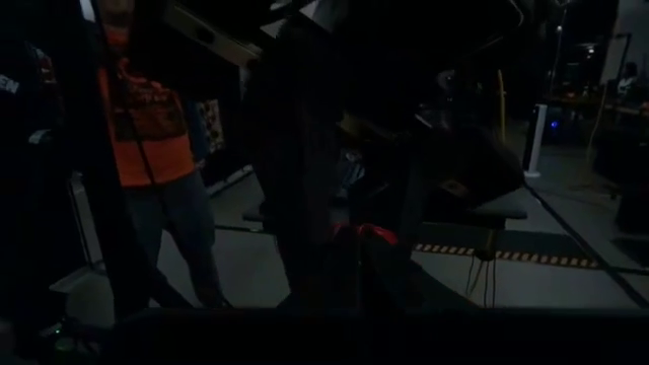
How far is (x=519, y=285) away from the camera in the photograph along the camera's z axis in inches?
83.87

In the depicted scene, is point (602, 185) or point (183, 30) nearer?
point (183, 30)

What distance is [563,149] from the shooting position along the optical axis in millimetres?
4404

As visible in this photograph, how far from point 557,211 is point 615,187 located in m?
1.169

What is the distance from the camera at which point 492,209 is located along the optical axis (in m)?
0.830

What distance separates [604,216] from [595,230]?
1.251ft

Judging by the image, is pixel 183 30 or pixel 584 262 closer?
pixel 183 30

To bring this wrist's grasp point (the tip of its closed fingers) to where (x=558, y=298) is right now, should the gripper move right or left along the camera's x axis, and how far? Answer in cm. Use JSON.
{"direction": "right", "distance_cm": 139.9}

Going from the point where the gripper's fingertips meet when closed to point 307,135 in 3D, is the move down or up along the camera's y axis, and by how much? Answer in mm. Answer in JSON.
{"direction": "up", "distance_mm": 36}

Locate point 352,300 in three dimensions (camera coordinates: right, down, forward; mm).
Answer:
(5, 22, 61)

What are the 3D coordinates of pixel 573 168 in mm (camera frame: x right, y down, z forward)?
(3213, -204, 4281)

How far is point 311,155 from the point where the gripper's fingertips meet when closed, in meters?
0.033

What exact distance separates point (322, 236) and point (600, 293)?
264.6 cm

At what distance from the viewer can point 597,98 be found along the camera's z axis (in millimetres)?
4232

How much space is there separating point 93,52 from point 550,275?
2.687 m

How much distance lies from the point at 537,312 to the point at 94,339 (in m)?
0.792

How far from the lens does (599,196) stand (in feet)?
11.501

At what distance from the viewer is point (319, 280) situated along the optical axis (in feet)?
0.223

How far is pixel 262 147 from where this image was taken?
0.408 ft

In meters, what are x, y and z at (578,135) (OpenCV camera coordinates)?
(3.335, -0.651, 4.353)

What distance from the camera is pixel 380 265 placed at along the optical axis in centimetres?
7.7

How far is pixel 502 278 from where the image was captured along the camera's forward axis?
220.7 centimetres

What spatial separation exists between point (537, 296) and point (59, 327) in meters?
2.316

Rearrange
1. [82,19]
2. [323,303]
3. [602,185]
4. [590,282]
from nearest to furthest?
1. [323,303]
2. [82,19]
3. [590,282]
4. [602,185]

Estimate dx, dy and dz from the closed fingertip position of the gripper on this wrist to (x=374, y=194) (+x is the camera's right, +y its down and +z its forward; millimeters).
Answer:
(10, -14, 32)

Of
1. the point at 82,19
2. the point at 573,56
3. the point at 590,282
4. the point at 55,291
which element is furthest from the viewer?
the point at 573,56

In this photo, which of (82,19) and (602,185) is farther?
(602,185)
